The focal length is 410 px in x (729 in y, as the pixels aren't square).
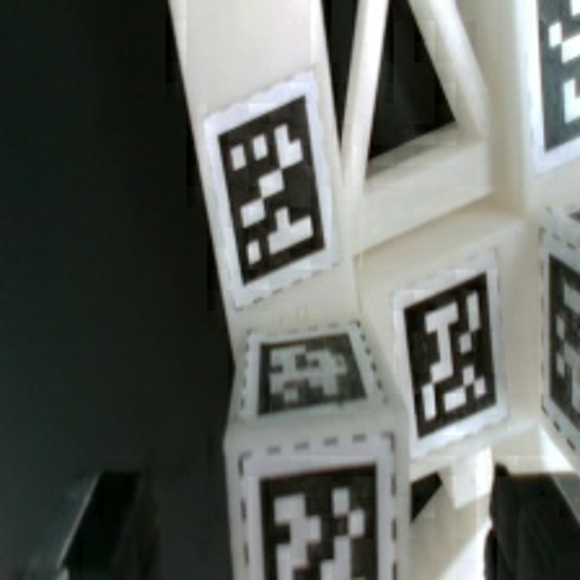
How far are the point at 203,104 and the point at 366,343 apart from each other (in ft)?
0.136

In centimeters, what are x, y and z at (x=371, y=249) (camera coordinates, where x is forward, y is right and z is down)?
(10.3, 2.0, -0.5)

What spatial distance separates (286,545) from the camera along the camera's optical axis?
66 mm

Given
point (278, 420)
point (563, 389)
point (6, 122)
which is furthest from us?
point (6, 122)

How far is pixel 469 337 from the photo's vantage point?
0.318 feet

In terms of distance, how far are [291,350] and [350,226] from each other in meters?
0.031

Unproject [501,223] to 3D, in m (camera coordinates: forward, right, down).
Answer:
(0.091, 0.046, -0.008)

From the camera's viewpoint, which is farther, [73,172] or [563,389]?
[73,172]

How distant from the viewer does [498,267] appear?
0.298ft

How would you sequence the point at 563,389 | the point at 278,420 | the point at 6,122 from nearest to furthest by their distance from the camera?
the point at 278,420 < the point at 563,389 < the point at 6,122

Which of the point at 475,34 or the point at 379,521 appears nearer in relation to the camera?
the point at 379,521

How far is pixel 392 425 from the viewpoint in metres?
0.066

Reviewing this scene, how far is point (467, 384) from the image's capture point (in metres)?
0.102

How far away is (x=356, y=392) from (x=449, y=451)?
0.048 meters

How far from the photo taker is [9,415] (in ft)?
0.622

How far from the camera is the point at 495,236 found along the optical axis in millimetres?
90

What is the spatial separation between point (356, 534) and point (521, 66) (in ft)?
0.231

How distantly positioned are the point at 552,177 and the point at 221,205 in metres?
0.077

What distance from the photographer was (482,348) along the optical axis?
0.098 m

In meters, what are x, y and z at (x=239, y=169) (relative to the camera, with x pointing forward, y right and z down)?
(0.082, -0.011, -0.013)

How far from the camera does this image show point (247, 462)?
64mm
